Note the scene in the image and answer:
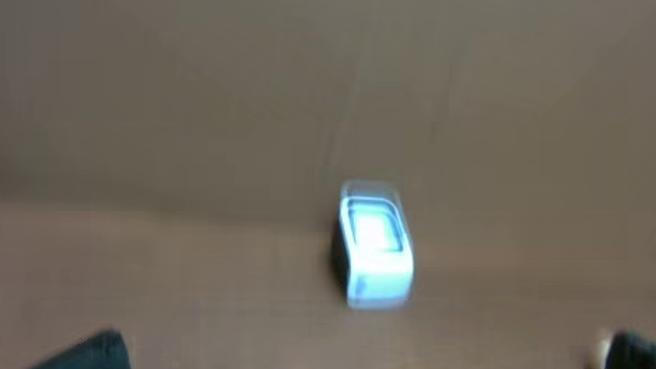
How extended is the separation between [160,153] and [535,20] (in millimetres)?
542

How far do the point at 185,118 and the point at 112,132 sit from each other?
0.093 meters

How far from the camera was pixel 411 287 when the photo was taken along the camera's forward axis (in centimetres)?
63.1

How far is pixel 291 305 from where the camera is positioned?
0.552m

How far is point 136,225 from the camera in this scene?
0.621m

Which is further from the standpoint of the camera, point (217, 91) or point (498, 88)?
point (498, 88)

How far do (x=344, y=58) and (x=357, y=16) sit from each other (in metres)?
0.054

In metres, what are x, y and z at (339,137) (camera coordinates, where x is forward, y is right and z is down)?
(0.654, 0.017, -0.067)

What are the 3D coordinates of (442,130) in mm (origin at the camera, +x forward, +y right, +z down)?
(672, 173, -80)

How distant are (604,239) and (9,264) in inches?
37.27

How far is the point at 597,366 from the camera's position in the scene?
562mm

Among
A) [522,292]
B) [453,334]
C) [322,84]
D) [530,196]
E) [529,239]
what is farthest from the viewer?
[529,239]

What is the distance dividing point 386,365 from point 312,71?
1.228 ft

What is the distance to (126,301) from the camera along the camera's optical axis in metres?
0.506

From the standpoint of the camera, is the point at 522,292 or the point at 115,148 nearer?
the point at 115,148

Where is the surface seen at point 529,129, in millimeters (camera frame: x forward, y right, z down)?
(692, 317, -87)

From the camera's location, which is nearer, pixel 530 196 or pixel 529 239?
pixel 530 196

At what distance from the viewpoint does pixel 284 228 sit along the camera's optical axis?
688 millimetres

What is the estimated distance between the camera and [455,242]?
29.98 inches

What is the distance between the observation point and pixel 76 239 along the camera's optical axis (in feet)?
1.879

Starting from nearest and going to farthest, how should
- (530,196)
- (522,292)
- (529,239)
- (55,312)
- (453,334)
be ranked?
(55,312)
(453,334)
(522,292)
(530,196)
(529,239)

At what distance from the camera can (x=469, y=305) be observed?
62.3 cm

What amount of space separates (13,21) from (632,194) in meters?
0.971
